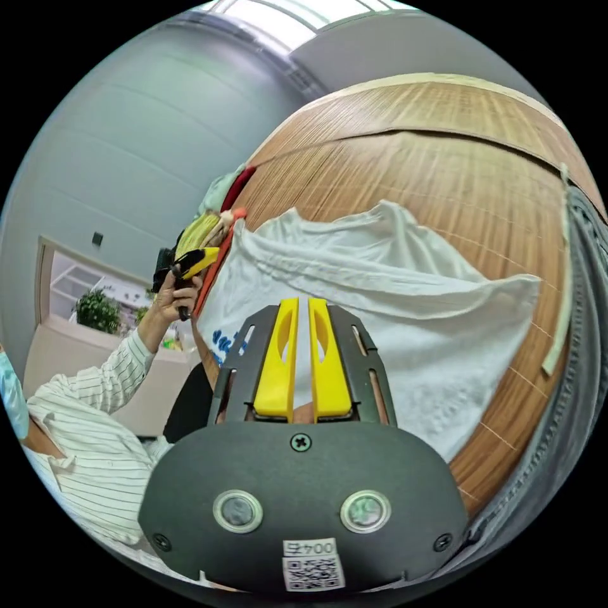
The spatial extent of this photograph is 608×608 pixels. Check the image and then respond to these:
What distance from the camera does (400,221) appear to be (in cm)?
22.0

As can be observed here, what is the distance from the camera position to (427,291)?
0.574 ft

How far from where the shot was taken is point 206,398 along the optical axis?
43.1 centimetres

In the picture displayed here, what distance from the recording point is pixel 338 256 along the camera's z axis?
0.880 feet

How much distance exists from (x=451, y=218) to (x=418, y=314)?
152 mm

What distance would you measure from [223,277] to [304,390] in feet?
1.278

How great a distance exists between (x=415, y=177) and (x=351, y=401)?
1.138ft

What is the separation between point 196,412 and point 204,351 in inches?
7.68

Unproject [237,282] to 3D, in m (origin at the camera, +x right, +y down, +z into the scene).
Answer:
(-0.177, -0.065, 0.434)

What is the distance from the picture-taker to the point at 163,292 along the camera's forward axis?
307mm

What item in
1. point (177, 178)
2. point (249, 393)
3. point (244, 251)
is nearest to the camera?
point (249, 393)

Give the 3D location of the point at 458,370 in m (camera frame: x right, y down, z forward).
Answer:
(0.149, 0.061, 0.127)

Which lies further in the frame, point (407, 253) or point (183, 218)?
point (183, 218)

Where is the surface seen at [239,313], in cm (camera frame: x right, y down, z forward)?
(-15.7, 1.2, 39.9)

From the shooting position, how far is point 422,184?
0.682 feet

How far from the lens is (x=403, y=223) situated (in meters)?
0.216

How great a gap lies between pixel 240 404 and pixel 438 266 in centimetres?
23.6

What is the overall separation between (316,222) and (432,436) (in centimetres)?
37.7

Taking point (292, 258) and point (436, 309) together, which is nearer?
point (436, 309)

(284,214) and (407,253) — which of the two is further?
(284,214)

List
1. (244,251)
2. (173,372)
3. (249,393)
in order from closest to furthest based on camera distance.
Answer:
(249,393) < (244,251) < (173,372)

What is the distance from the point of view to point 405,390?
158 millimetres

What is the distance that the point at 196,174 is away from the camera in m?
1.130
